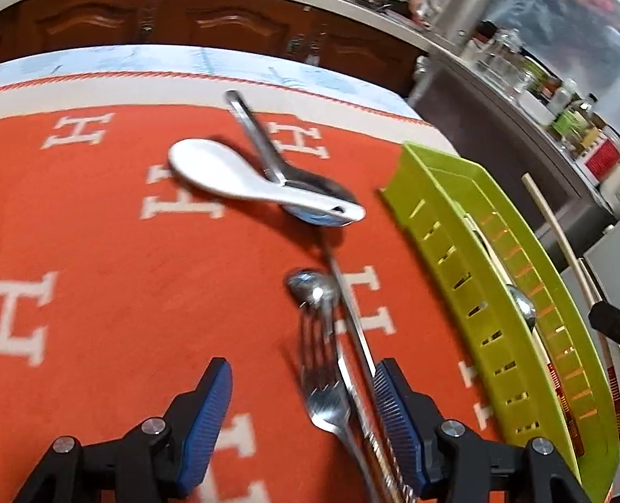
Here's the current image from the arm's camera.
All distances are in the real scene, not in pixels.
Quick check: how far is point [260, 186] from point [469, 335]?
roughly 15.7 centimeters
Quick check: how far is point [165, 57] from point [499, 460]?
roughly 43.8 centimeters
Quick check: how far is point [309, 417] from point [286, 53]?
roughly 81.7 centimeters
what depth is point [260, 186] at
roughly 18.3 centimeters
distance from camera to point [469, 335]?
roughly 17.8 centimeters
